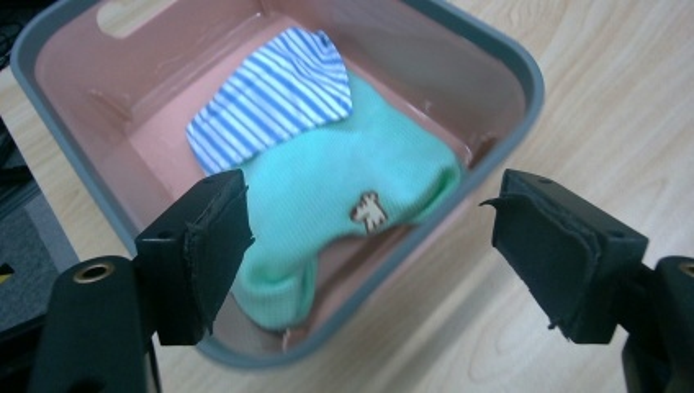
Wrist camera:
Operator: Range to the mint green sock seen at (360, 176) (centimetres)? Return JSON.
Robot: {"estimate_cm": 21.3}
Operator: The blue-striped cloth seen at (282, 95): how long (centimetres)? Return JSON.
Robot: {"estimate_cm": 11.9}
Operator: What's the 3D distance the mint green sock seen at (360, 176) to the blue-striped cloth seen at (282, 95) (centimetres)? Return JSON.
Robot: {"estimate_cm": 7.7}
